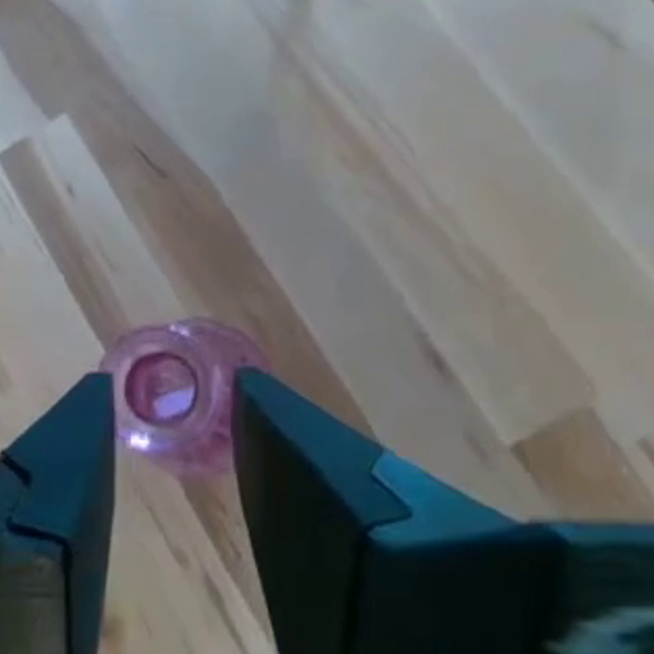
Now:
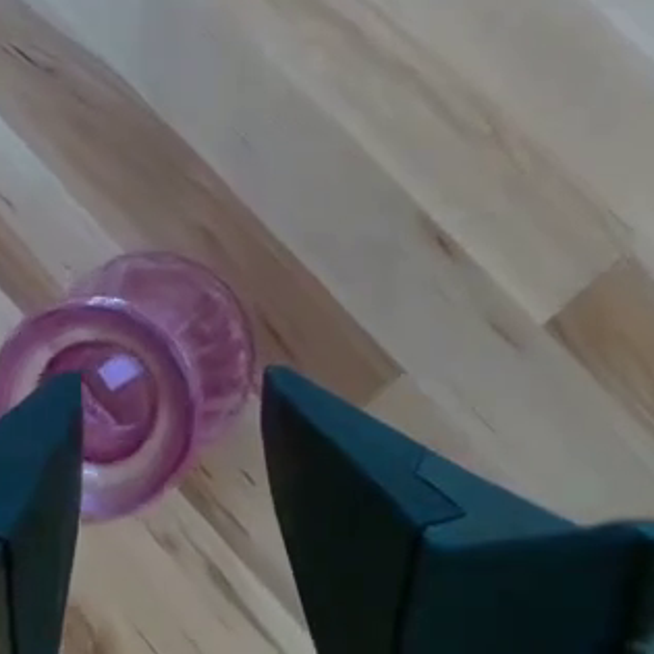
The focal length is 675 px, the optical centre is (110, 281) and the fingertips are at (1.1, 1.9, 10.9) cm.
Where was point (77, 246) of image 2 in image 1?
[156, 309]
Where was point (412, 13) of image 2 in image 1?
[447, 187]
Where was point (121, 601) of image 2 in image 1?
[133, 593]
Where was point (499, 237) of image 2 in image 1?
[484, 369]
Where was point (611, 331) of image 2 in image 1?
[564, 462]
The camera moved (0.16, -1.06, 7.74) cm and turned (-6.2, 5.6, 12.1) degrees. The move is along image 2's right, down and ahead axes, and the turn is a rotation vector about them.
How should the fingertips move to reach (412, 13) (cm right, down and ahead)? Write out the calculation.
Same point in image 1: (447, 187)
Lens distortion: small
With the camera's turn undone = (447, 187) rotated by (6.2, -5.6, -12.1) degrees = (342, 56)
Disparity in x = 342 − 412 = -70 px
Pixels from centre = 342 − 110 = 232 px
Depth = (focal length × move right − pixels from centre × move ahead) / disparity = (675 × 0.16 − 232 × 7.74) / (-70) = (108 − 1795.68) / (-70) = -1687.68 / (-70) = 24.1 cm
Right of the camera ≈ 10.9 cm
Down from the camera ≈ -9.7 cm
From the fingertips = (right, down, depth) − fingertips = (10.9, -9.7, 24.1) − (1.1, 1.9, 10.9) = (9.8, -11.6, 13.2) cm
Is that point where the fingertips would close? no
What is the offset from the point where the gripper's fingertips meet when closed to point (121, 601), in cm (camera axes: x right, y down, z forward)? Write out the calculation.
Same point in image 1: (133, 593)
Lens distortion: small
With the camera's turn undone = (133, 593) rotated by (6.2, -5.6, -12.1) degrees = (122, 504)
Disparity in y = 504 − 601 = -97 px
Pixels from centre = 504 − 281 = 223 px
Depth = (focal length × move down − pixels from centre × move ahead) / disparity = (675 × (-1.06) − 223 × 7.74) / (-97) = (-715.5 − 1726.02) / (-97) = -2441.52 / (-97) = 25.2 cm
Right of the camera = (x − centre x) × depth / focal length = (121 − 110) × 25.2 / 675 = 0.4 cm
Down from the camera = (y − centre y) × depth / focal length = (601 − 281) × 25.2 / 675 = 11.9 cm
From the fingertips = (right, down, depth) − fingertips = (0.4, 11.9, 25.2) − (1.1, 1.9, 10.9) = (-0.7, 10.0, 14.3) cm
Is that point where the fingertips would close? no
